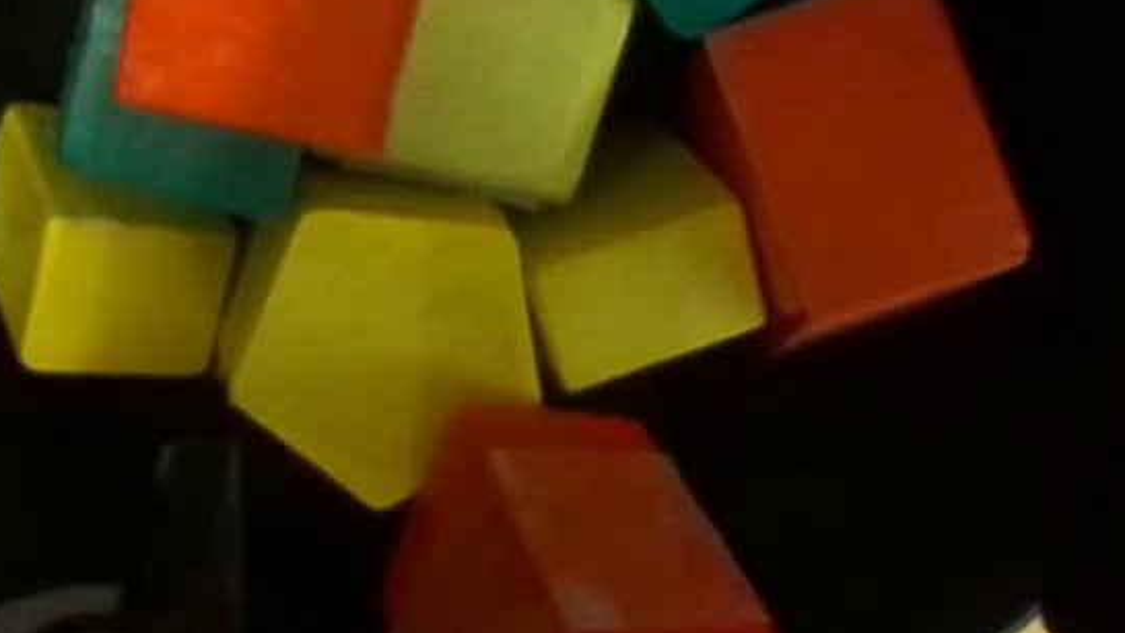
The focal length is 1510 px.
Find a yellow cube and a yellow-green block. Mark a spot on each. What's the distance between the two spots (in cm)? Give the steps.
Yellow cube: at (104, 262), depth ~ 17.9 cm
Yellow-green block: at (635, 256), depth ~ 18.3 cm
Gap in the image plane ~ 6.4 cm
Depth gap = 18.3 - 17.9 = 0.4 cm
Straight-line distance = sqrt(gap in the image plane**2 + depth gap**2) = sqrt(6.4**2 + 0.4**2) = 6.4 cm
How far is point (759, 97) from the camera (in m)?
0.180
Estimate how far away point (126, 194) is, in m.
0.179
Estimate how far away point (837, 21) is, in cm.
17.8
